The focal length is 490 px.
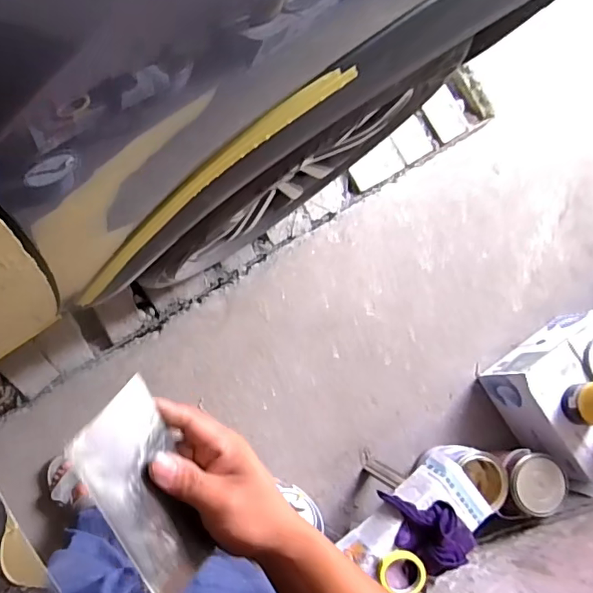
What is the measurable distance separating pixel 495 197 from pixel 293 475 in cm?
100.2

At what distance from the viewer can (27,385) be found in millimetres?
1108

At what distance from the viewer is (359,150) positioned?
1.241 m

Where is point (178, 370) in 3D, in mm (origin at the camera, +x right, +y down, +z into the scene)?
(-310, 193, 1218)

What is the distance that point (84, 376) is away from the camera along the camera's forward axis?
3.763 ft

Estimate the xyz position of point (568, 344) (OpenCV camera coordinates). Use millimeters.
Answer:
(670, 145, 1470)

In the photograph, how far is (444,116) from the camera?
5.439 ft

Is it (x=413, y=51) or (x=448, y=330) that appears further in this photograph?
(x=448, y=330)

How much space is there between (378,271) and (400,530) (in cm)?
69.5

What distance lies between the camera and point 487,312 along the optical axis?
1592 millimetres

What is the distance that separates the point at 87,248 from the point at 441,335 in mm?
1221

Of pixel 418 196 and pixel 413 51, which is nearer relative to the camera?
pixel 413 51

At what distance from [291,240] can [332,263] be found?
129mm

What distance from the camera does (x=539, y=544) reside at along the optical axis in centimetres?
130.9

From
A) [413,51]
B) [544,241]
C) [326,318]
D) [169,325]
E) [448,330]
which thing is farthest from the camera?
[544,241]

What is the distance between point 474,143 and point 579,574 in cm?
117.1

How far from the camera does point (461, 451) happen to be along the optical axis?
1333mm

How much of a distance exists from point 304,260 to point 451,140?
598mm

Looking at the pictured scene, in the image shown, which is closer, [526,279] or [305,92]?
[305,92]

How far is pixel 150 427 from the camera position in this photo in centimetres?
30.7

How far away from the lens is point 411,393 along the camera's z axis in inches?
57.29

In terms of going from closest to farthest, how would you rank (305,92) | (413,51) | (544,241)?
(305,92), (413,51), (544,241)

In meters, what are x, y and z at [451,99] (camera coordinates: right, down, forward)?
(0.405, -0.547, 1.665)
